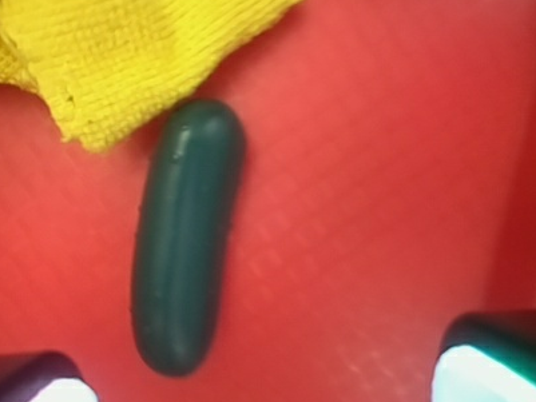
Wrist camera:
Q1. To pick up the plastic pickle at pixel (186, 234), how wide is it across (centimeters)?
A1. 2 centimeters

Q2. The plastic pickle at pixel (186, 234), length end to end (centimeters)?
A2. 7 centimeters

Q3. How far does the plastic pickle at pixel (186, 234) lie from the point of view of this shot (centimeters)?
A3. 11 centimeters

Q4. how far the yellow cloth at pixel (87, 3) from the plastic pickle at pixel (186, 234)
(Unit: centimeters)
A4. 6 centimeters

